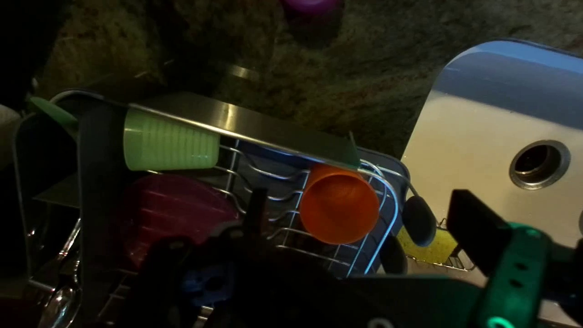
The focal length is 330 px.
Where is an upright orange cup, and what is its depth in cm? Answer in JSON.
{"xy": [339, 207], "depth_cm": 36.2}
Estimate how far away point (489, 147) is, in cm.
65.6
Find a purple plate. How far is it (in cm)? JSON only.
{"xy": [178, 205], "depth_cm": 43.3}
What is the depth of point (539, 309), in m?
0.08
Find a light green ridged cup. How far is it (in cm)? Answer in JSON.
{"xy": [170, 141], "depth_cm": 32.5}
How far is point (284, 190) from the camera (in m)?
0.44
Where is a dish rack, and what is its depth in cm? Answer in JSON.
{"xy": [273, 176], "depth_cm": 42.9}
